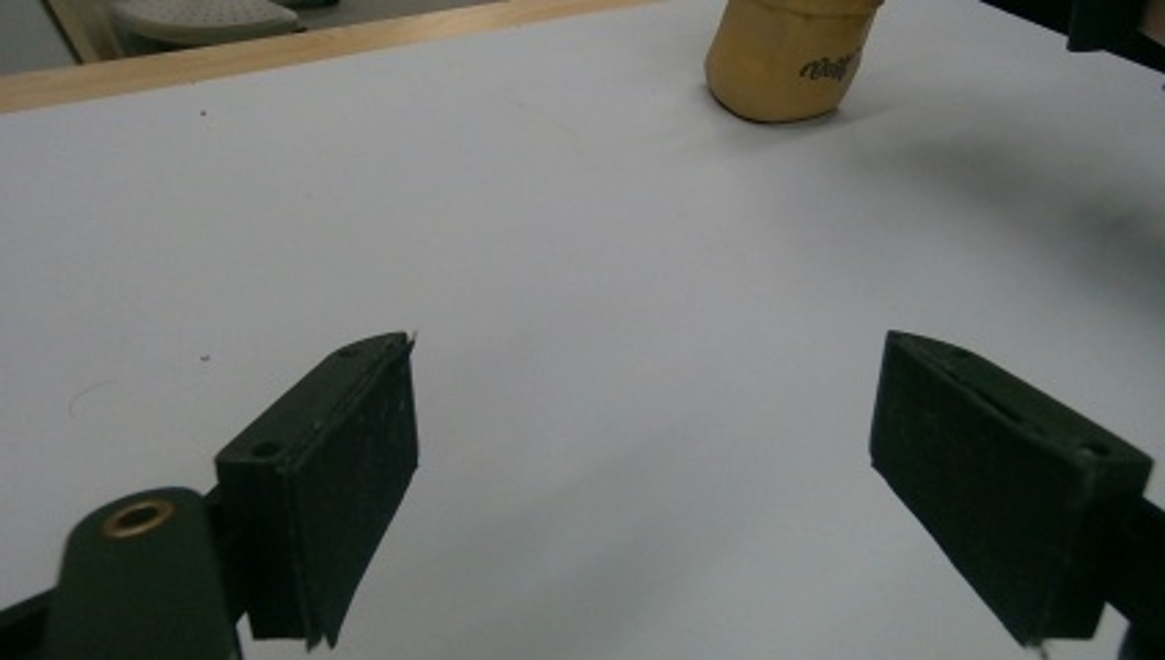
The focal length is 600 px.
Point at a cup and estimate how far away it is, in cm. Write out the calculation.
Position in the image: (781, 61)
Endpoints: (707, 60), (858, 60)
Apparent size = 858 - 707 = 151 px
True size: about 8.1 cm
Distance from the camera = focal length * true size / apparent size = 600 * 8.1 / 151 = 32.2 cm
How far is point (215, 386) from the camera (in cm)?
19.8
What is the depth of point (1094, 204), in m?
0.31
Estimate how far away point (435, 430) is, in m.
0.19
